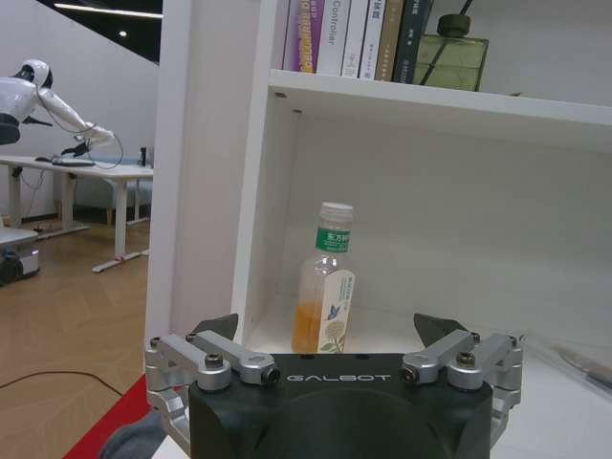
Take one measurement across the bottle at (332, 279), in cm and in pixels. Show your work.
Actual size ~ 6.8 cm
Edges: (300, 275), (354, 282)
Size in the image = sqrt((354 - 300)**2 + (282 - 275)**2) = 54 px
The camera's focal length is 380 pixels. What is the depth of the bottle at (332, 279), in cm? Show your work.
Depth = focal length * actual size / size in the image = 380 * 6.8 / 54 = 47.9 cm
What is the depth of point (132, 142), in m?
4.901
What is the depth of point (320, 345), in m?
0.465
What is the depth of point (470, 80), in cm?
49.3
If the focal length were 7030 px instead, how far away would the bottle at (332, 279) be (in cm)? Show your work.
Depth = focal length * actual size / size in the image = 7030 * 6.8 / 54 = 885.3 cm
